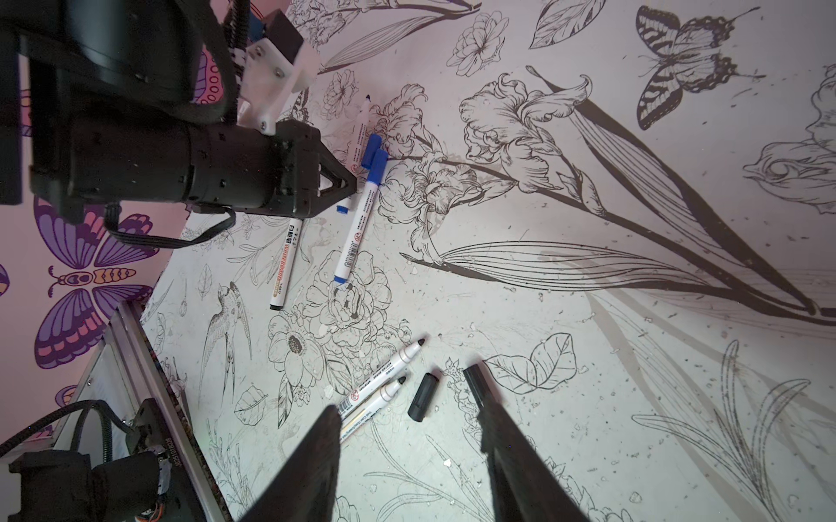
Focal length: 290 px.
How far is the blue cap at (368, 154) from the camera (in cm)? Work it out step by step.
Physical size ≈ 3.7 cm
Endpoints: (363, 167), (377, 134)
Size in pixels = √((377 − 363)² + (167 − 134)²) = 36 px
Distance = focal length × physical size ÷ size in pixels = 290 × 3.7 ÷ 36 = 29.8 cm
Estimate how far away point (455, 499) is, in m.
0.22
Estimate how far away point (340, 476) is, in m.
0.27
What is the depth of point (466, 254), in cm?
25.7
